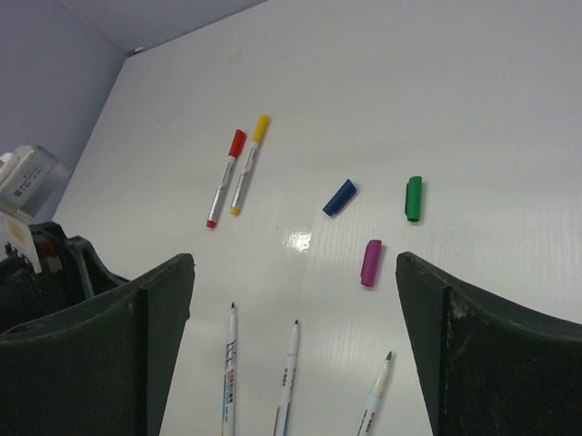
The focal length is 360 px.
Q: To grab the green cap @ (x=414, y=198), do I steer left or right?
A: The green cap @ (x=414, y=198)? right.
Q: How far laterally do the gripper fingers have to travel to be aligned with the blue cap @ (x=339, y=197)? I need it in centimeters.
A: About 4.4 centimeters right, I think.
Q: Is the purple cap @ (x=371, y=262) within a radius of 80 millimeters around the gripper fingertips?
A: No.
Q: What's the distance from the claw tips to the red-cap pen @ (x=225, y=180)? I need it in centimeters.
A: About 33.5 centimeters straight-line.
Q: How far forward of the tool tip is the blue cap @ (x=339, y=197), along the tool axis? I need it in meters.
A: 0.165 meters.
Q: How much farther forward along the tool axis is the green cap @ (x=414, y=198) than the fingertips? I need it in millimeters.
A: Approximately 136 millimeters.
